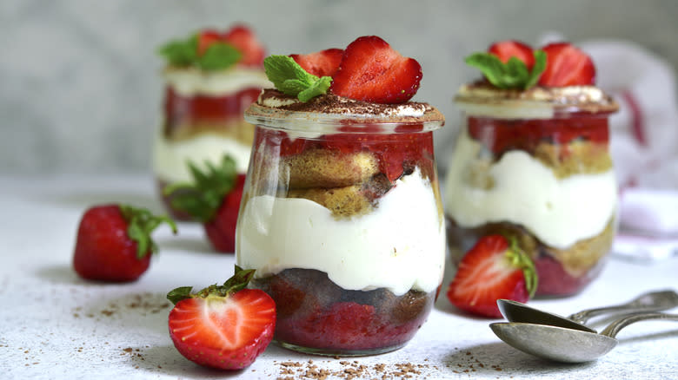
How much is the distance from the surface at (98, 276) to the red strawberry near (222, 323) in centimeters? Format: JSON
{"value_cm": 15}
Which is the far one, the whipped cream layer near (351, 241) or the mint sprig near (508, 69)? Format: JSON
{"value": "mint sprig"}
How far off is the whipped cream layer near (351, 241) from the mint sprig near (508, 69) in centimeters? Format: JSON
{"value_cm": 13}
Tell me how far into the scene the dessert in glass jar near (343, 200) sits, measured from the camera. (Unit: centimeters) Format: JSON
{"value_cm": 42}
Please determine how far apart the surface at (463, 298) and the dessert in glass jar near (343, 200) are. (Unit: centimeters) Format: JSON
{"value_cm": 10}
Depth check: is the red strawberry near (222, 323) in front of the surface at (463, 298) from the camera's point of view? Format: JSON
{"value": true}
Give the depth of the surface at (418, 168) relative to the camera. (Unit: centimeters) Format: JSON
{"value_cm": 43}
please estimate depth for the surface at (98, 276)
(Unit: centimeters) Format: JSON
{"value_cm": 54}
